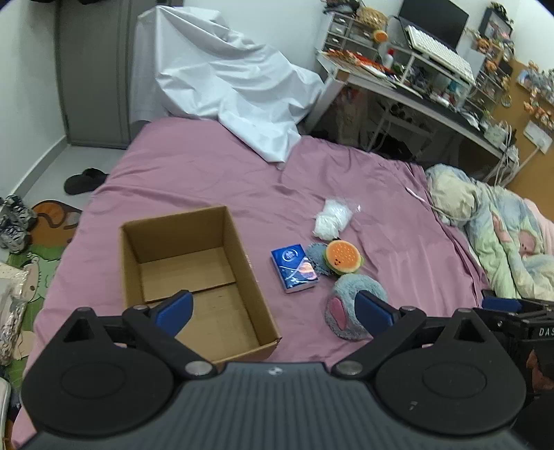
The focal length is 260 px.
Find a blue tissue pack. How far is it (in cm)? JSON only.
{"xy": [297, 274], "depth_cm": 39.7}
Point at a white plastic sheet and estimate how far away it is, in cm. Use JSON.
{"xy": [193, 66], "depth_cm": 68.6}
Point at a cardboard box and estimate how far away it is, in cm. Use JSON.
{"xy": [193, 250], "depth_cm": 40.6}
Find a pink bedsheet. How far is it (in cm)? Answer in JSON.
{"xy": [181, 164], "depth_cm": 55.1}
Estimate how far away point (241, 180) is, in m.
0.556
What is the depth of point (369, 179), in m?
0.669
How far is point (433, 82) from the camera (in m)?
0.944
